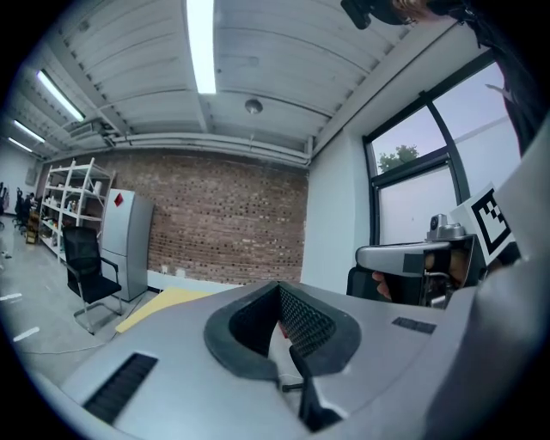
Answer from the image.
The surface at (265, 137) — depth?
79.7 inches.

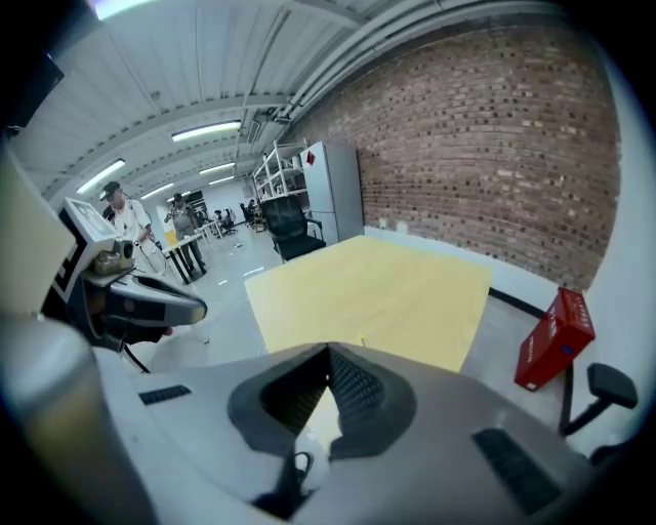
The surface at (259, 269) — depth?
90.0 inches.

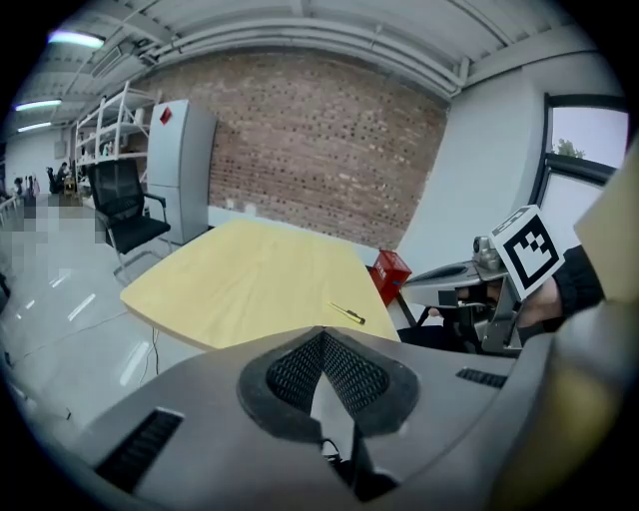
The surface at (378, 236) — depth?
73.1 inches.

